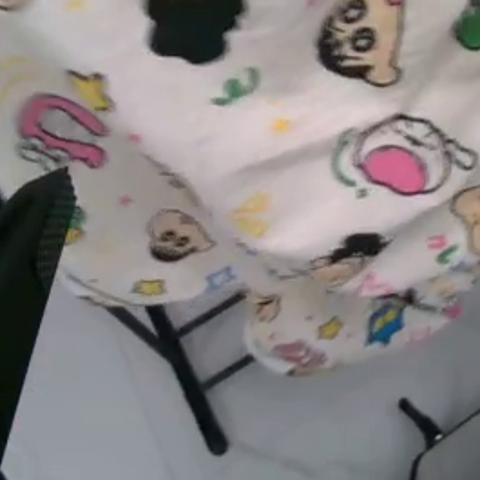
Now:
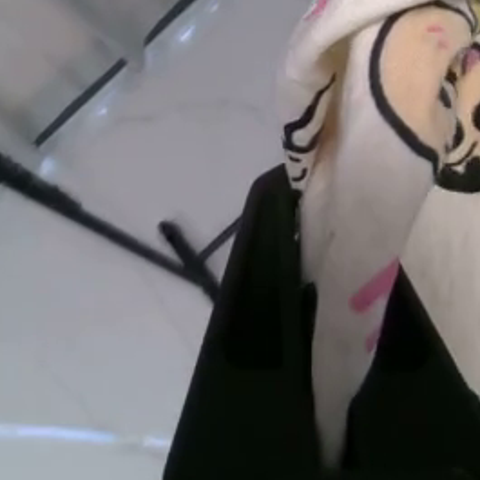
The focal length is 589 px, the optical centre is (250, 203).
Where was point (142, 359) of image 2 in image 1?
[99, 421]
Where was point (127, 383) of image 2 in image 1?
[80, 442]
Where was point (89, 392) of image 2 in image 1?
[41, 443]
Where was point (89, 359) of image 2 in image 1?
[48, 411]
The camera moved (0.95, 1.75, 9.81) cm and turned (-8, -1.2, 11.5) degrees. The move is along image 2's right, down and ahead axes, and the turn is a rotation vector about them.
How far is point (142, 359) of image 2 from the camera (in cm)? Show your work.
Same point in image 1: (99, 421)
Lens distortion: small
Without the rotation = (99, 421) rotated by (8, 1.2, -11.5) degrees = (154, 354)
Disparity in x = 154 - 142 = 12 px
Pixels from centre = 154 - 250 = -96 px
Depth = (focal length * move right - pixels from centre * move ahead) / disparity = (589 * 0.95 - (-96) * 9.81) / 12 = (559.55 - (-941.76)) / 12 = 1501.31 / 12 = 125.1 cm
